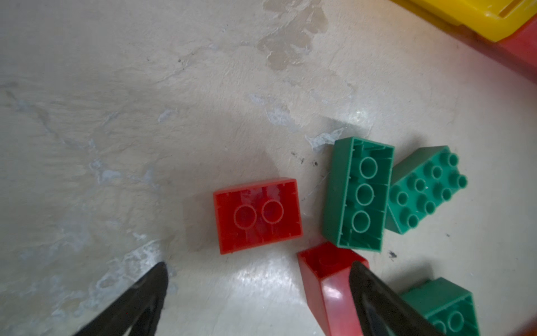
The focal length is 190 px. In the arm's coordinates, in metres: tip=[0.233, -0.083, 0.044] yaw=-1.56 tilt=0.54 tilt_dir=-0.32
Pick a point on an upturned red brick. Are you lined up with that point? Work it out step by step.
Upturned red brick: at (257, 215)
Where the gripper would land: (246, 245)
Gap right in the image ≈ 0.004 m
Gap up in the image ≈ 0.023 m
Image right, in the arm's axes = (cos(yaw), sin(yaw)) = (cos(-1.56), sin(-1.56)) = (0.011, -1.000)
Image up, in the arm's axes = (-sin(yaw), cos(yaw)) = (1.000, 0.011)
Move = gap right × image right + gap up × image up = 0.004 × (0.011, -1.000) + 0.023 × (1.000, 0.011) = (0.023, -0.004) m
Target = tip + move = (0.233, -0.083) + (0.023, -0.004) = (0.256, -0.087) m
Distance to move = √(0.023² + (-0.004)²) = 0.023 m
Lined up (within 0.02 m)? 0.023 ≥ 0.02, so no
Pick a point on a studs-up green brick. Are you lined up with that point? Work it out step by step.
Studs-up green brick: at (424, 189)
Where the gripper would land: (246, 245)
Gap right in the image ≈ 0.116 m
Gap up in the image ≈ 0.035 m
Image right, in the arm's axes = (cos(yaw), sin(yaw)) = (cos(-1.56), sin(-1.56)) = (0.011, -1.000)
Image up, in the arm's axes = (-sin(yaw), cos(yaw)) = (1.000, 0.011)
Move = gap right × image right + gap up × image up = 0.116 × (0.011, -1.000) + 0.035 × (1.000, 0.011) = (0.036, -0.116) m
Target = tip + move = (0.233, -0.083) + (0.036, -0.116) = (0.269, -0.199) m
Distance to move = √(0.036² + (-0.116)²) = 0.121 m
Lined up (within 0.02 m)? 0.121 ≥ 0.02, so no
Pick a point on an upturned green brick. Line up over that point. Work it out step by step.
Upturned green brick: at (358, 193)
Where the gripper would land: (246, 245)
Gap right in the image ≈ 0.073 m
Gap up in the image ≈ 0.032 m
Image right, in the arm's axes = (cos(yaw), sin(yaw)) = (cos(-1.56), sin(-1.56)) = (0.011, -1.000)
Image up, in the arm's axes = (-sin(yaw), cos(yaw)) = (1.000, 0.011)
Move = gap right × image right + gap up × image up = 0.073 × (0.011, -1.000) + 0.032 × (1.000, 0.011) = (0.033, -0.073) m
Target = tip + move = (0.233, -0.083) + (0.033, -0.073) = (0.266, -0.156) m
Distance to move = √(0.033² + (-0.073)²) = 0.080 m
Lined up before moving (within 0.02 m)? 0.080 ≥ 0.02, so no
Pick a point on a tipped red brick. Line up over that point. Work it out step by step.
Tipped red brick: at (325, 279)
Where the gripper would land: (246, 245)
Gap right in the image ≈ 0.040 m
Gap up in the image ≈ -0.009 m
Image right, in the arm's axes = (cos(yaw), sin(yaw)) = (cos(-1.56), sin(-1.56)) = (0.011, -1.000)
Image up, in the arm's axes = (-sin(yaw), cos(yaw)) = (1.000, 0.011)
Move = gap right × image right + gap up × image up = 0.040 × (0.011, -1.000) + (-0.009) × (1.000, 0.011) = (-0.009, -0.040) m
Target = tip + move = (0.233, -0.083) + (-0.009, -0.040) = (0.224, -0.123) m
Distance to move = √((-0.009)² + (-0.040)²) = 0.041 m
Lined up before moving (within 0.02 m)? 0.041 ≥ 0.02, so no
